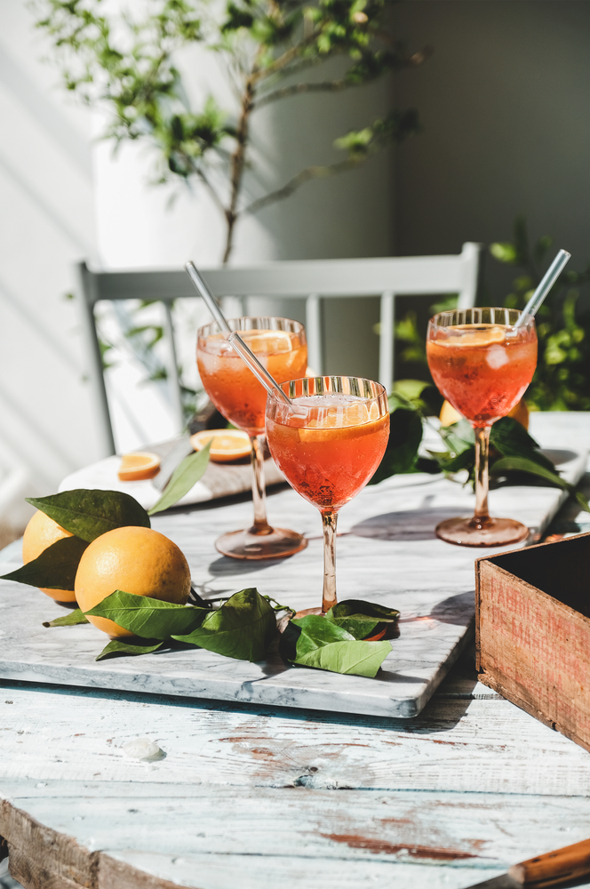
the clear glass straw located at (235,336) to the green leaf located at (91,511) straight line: 0.153 m
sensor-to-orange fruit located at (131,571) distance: 0.776 m
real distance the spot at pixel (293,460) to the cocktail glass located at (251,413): 0.171 m
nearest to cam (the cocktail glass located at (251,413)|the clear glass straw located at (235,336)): The clear glass straw
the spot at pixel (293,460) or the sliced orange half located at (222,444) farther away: The sliced orange half located at (222,444)
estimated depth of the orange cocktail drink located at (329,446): 0.769 m
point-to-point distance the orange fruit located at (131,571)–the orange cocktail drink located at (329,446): 0.144 m
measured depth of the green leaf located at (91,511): 0.831 m
